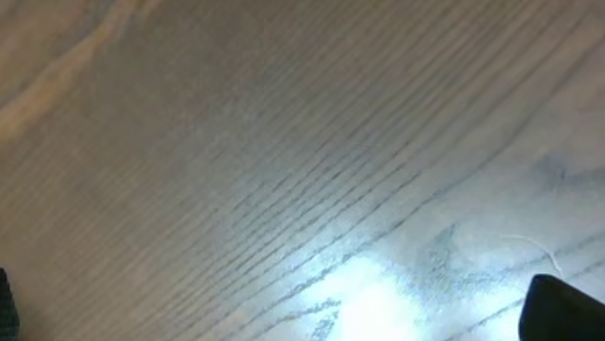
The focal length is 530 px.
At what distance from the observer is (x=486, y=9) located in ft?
0.809

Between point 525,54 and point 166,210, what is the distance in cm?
19.5

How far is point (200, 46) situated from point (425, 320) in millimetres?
186

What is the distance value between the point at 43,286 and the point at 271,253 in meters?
0.134

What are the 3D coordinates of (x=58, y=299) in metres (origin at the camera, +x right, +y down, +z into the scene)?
(-0.141, 0.074, 0.303)

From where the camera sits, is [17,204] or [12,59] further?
[17,204]

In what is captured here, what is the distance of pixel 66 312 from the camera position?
12.02 inches

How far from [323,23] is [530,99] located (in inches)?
4.10

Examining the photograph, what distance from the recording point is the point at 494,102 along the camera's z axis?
26.0 centimetres

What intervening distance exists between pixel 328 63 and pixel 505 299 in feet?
0.505

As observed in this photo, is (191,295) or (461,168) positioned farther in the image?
(191,295)

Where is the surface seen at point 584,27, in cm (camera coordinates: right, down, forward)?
(12.9, -6.6, 24.8)

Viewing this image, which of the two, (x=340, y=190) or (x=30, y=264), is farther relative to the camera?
(x=30, y=264)

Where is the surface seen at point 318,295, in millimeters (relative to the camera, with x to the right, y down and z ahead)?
(8, 67, 295)

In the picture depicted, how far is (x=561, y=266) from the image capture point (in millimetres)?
285

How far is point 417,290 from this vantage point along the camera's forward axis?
0.292 m

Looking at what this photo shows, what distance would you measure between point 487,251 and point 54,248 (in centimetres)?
23.3

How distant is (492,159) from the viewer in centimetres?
26.9

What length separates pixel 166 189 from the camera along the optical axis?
280mm

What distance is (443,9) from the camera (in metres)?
0.247

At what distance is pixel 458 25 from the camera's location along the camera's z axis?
249mm
